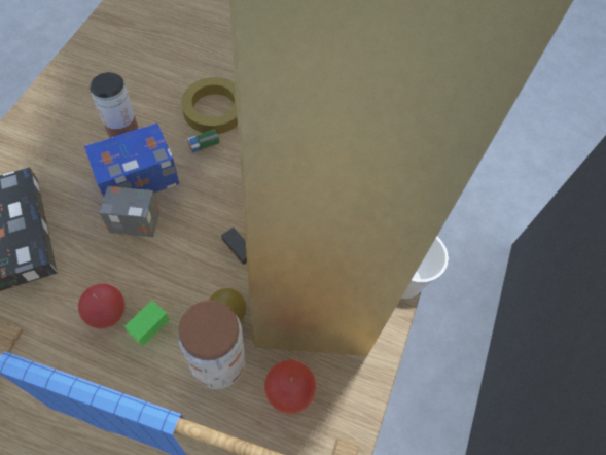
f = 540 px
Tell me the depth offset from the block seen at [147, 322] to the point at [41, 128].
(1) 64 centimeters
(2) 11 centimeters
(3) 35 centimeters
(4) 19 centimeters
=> 4
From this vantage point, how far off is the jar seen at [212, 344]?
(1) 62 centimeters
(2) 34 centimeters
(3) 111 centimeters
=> 1
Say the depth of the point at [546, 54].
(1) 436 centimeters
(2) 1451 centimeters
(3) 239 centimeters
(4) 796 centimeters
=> 3
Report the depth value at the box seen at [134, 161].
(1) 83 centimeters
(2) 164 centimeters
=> 1
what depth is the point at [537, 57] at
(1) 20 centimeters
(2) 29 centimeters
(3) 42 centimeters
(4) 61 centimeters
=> 2
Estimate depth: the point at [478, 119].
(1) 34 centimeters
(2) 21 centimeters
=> 1
